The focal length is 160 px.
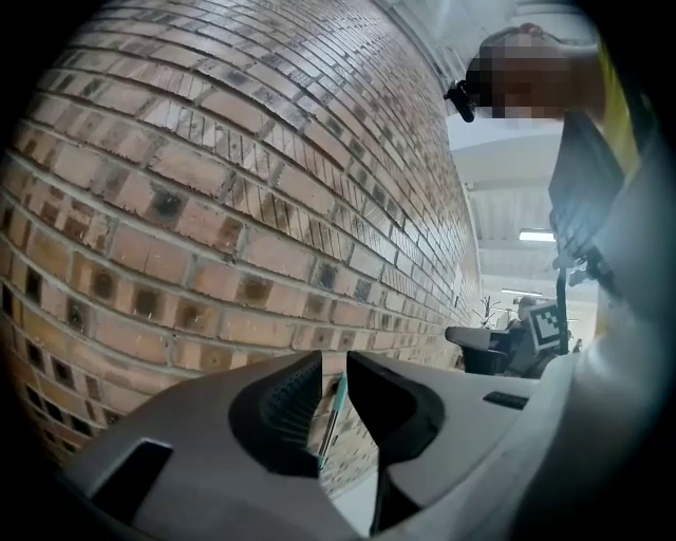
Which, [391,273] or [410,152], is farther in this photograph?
[410,152]

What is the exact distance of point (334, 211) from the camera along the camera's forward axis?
0.297 meters

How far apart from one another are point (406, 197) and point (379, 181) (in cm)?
14.4

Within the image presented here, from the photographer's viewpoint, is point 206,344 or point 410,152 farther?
point 410,152

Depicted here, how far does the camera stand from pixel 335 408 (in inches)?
12.99

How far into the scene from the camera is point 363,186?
34.4 centimetres

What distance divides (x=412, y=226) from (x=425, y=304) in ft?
1.146

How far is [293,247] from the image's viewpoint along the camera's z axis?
0.827 feet

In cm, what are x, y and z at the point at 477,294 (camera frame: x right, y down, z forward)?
(280.9, 48.3, 259.1)

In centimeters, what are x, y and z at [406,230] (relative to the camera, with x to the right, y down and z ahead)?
(21.6, -12.6, 47.8)

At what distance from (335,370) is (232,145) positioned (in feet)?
1.535

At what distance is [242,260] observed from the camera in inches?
8.07

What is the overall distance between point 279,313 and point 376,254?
0.861ft

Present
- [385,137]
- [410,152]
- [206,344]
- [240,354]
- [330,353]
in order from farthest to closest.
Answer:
[410,152], [385,137], [330,353], [240,354], [206,344]

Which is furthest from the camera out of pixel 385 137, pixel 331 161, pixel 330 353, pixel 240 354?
pixel 385 137

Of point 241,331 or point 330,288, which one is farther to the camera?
point 330,288

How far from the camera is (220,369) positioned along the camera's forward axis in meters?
0.185

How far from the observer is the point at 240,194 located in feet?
0.631

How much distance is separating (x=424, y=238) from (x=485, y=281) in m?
3.643

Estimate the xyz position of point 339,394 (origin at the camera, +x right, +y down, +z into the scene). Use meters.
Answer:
(0.003, 0.306, 0.333)

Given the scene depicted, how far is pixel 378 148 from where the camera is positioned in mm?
371

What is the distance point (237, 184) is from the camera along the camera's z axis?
0.187 meters

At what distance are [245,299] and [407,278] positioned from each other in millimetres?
465
